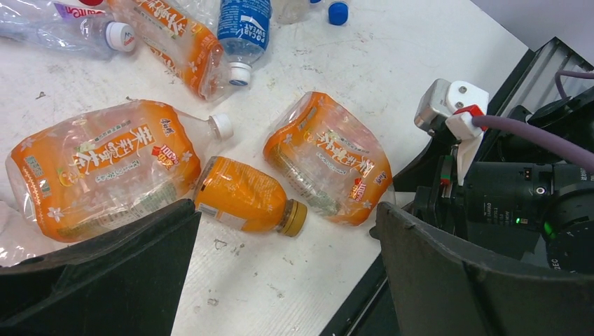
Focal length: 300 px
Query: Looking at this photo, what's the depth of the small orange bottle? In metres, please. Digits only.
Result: 0.300
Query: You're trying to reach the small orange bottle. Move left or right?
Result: left
